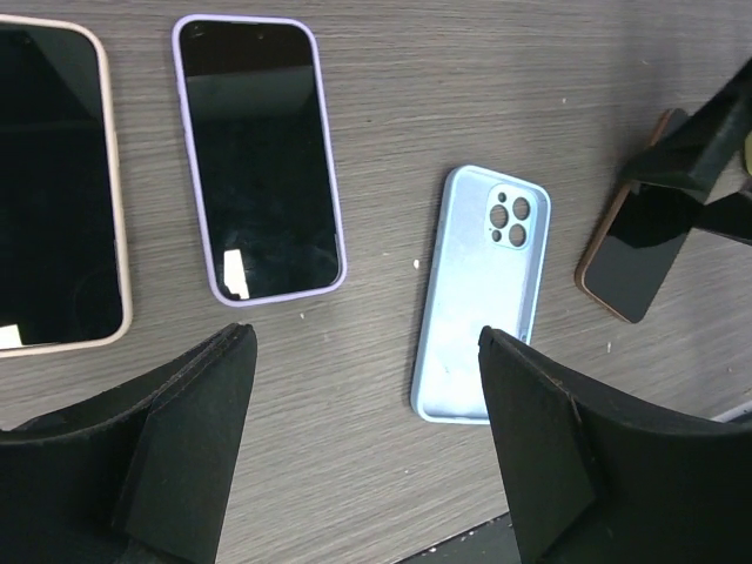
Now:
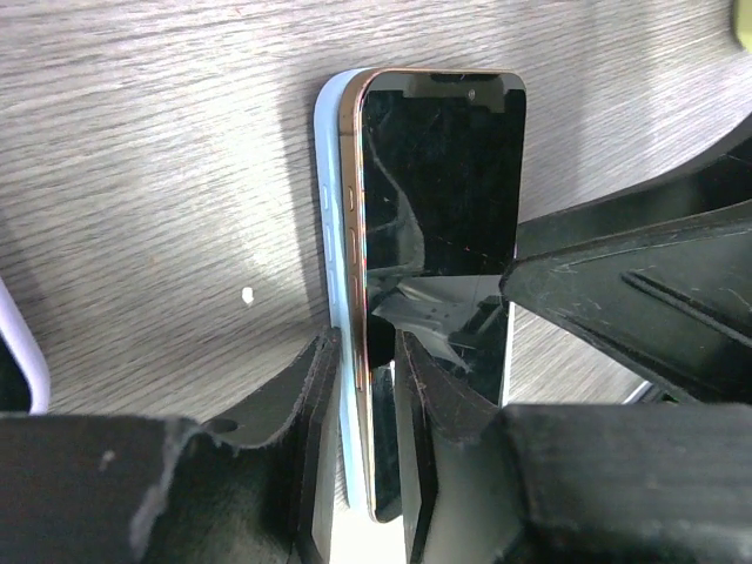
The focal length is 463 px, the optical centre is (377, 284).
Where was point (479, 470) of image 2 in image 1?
on the gripper
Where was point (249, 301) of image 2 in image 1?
[416, 266]
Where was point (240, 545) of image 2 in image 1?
on the gripper
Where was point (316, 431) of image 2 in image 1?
on the gripper
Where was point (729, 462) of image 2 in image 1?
on the gripper
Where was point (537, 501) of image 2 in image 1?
on the gripper
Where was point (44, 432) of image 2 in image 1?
on the gripper
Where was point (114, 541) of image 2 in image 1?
on the gripper
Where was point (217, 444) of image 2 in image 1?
on the gripper
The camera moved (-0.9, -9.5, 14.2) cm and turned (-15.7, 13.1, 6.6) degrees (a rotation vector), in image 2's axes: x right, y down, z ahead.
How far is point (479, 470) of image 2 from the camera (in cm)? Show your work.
In image 1: it moves with the camera, so can't triangulate
Depth ≈ 4.5 cm
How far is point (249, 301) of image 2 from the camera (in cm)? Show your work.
In image 1: (416, 266)
Lens distortion: small
Corrected for the turn = (416, 266) rotated by (15.7, -13.1, -6.6) degrees = (298, 135)
Parallax in y = 135 - 301 = -166 px
Pixels from centre = 135 - 284 = -149 px
Depth = (focal length * move down - pixels from centre * move ahead) / parallax = (463 * (-9.5) - (-149) * 14.2) / (-166) = (-4398.5 - (-2115.8)) / (-166) = -2282.7 / (-166) = 13.8 cm
